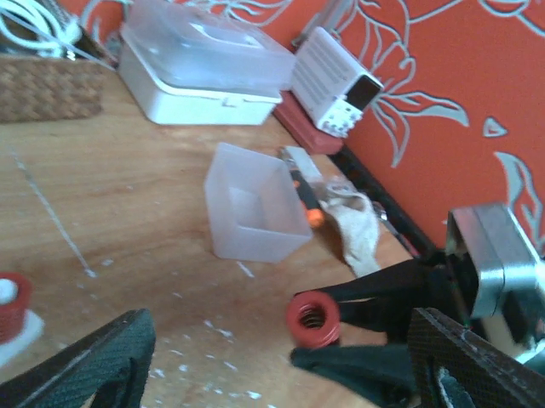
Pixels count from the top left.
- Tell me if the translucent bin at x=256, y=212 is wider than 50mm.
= Yes
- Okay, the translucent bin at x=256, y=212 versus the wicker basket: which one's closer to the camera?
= wicker basket
